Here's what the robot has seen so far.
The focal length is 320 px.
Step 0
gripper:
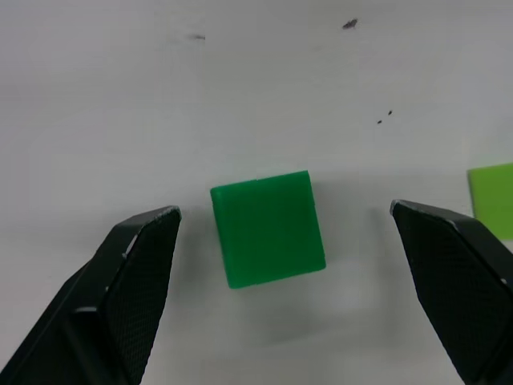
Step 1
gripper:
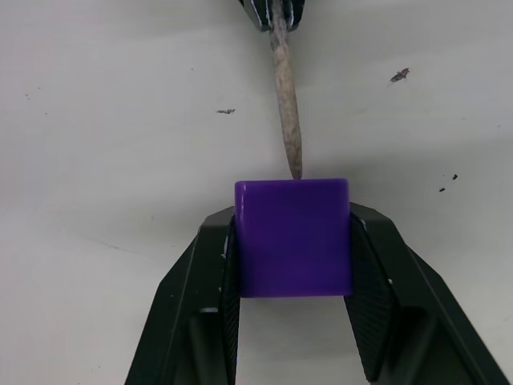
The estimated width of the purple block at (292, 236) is 2.7 centimeters.
